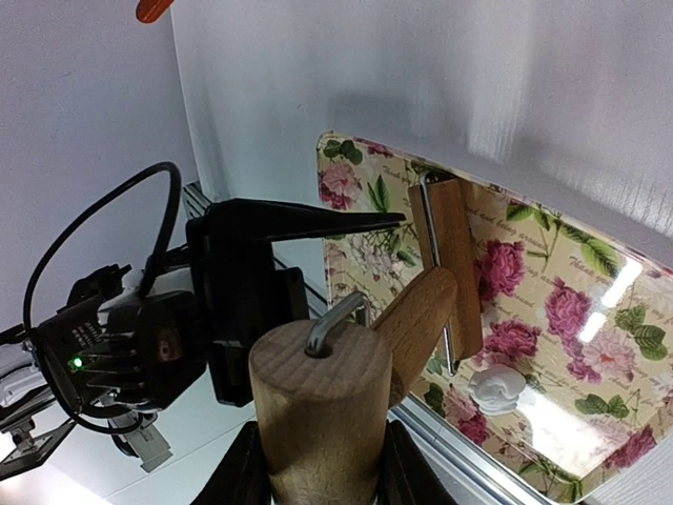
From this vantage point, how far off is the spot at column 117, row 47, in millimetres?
442
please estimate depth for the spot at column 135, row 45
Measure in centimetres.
45.9
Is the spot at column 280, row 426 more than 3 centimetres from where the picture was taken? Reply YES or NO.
YES
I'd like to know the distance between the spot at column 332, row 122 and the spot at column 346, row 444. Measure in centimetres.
24.6
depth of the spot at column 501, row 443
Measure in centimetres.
24.8
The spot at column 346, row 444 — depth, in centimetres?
6.5
